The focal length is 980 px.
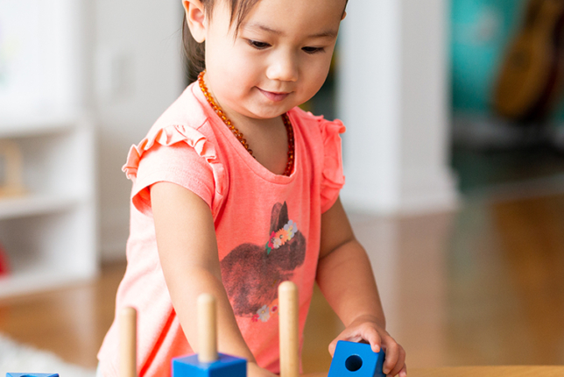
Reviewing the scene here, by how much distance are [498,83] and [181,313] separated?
4.73 meters

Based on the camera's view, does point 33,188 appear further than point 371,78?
No

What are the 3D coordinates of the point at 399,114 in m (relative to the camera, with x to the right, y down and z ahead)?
(0.43, -0.27, 3.63)

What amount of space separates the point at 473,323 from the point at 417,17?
162 cm

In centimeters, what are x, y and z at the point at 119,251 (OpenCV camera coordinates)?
(-50, 19, 299)

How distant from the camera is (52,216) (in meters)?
2.81

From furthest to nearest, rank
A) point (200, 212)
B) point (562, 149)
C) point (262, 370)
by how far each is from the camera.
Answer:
point (562, 149) → point (200, 212) → point (262, 370)

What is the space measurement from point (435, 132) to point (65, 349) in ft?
6.56

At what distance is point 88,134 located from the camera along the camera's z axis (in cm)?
268

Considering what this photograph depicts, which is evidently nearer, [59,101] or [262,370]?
[262,370]

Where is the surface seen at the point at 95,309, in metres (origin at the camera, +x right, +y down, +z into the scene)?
(-0.47, 0.30, 2.45)

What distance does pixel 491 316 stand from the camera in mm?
2374

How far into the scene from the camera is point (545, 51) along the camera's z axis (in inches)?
197

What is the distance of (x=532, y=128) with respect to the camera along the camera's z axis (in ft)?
17.3

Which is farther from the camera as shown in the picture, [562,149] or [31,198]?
[562,149]

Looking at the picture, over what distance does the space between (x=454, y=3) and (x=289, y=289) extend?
16.8ft

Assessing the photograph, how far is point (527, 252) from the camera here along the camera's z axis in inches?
118

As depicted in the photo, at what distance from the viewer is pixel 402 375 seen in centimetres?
81

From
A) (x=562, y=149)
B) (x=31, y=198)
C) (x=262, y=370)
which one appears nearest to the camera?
(x=262, y=370)

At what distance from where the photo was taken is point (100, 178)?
291 centimetres

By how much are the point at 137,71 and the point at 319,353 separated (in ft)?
3.99

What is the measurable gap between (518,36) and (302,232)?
14.7 ft

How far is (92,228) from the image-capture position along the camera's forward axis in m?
2.73
